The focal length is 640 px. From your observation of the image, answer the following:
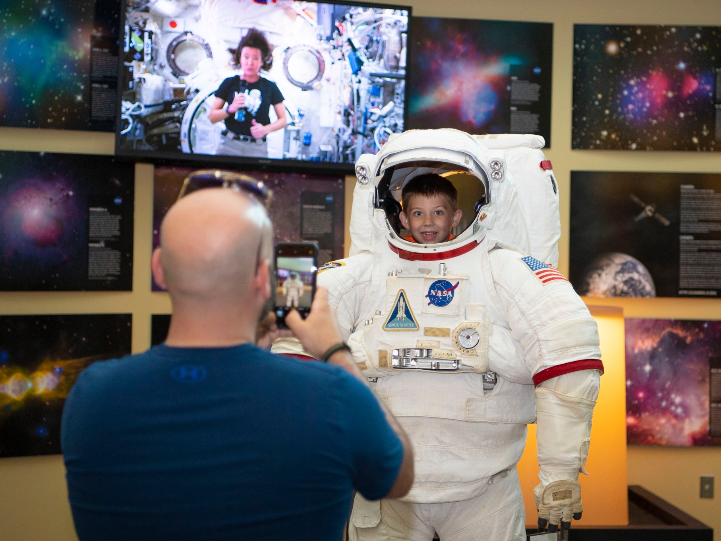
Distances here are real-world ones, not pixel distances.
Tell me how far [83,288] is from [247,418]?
271cm

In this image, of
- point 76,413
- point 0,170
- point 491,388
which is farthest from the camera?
point 0,170

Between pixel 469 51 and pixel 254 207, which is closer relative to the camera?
pixel 254 207

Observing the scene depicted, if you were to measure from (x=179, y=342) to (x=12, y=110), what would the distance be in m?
2.81

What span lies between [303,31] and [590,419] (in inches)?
90.8

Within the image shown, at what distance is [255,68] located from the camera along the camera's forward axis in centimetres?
318

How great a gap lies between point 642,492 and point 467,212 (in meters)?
1.97

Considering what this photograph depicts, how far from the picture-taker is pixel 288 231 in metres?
3.51

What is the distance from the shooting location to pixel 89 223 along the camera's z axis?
3326 millimetres

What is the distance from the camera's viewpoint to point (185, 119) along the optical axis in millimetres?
3135

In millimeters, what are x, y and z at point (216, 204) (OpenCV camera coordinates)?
(-229, -105, 1021)

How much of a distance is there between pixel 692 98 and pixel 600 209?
0.78m

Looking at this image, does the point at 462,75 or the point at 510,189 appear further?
the point at 462,75

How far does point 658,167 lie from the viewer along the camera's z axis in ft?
11.6

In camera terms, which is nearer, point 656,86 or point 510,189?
point 510,189

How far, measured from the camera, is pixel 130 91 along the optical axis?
3.07 metres

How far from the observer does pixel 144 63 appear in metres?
3.08

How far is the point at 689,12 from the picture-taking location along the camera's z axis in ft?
11.6

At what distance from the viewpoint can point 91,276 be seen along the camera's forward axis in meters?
3.33

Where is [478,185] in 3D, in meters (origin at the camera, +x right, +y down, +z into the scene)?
(0.45, -0.32, 2.42)

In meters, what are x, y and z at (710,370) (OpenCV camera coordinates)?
(1.94, 0.56, 3.49)

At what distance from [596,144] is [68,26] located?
112 inches

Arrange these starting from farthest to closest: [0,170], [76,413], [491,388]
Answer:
[0,170]
[491,388]
[76,413]
